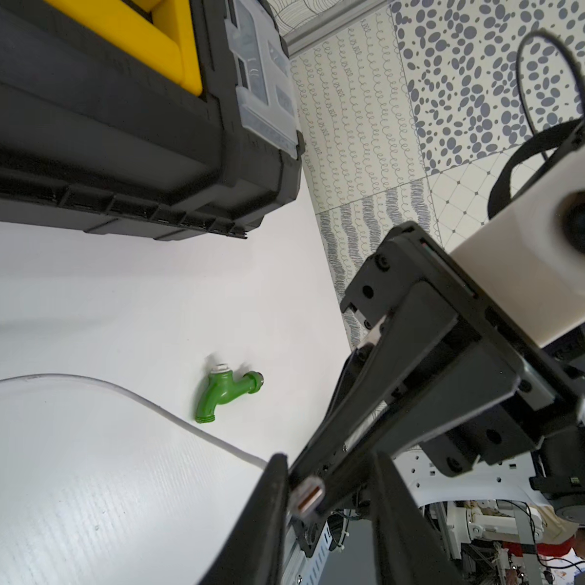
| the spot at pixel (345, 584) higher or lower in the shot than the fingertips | lower |
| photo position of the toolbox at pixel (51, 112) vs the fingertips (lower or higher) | higher |
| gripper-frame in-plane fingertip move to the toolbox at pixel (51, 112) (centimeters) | left by 11.7, up by 8.7 |
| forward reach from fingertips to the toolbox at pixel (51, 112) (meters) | 0.091 |
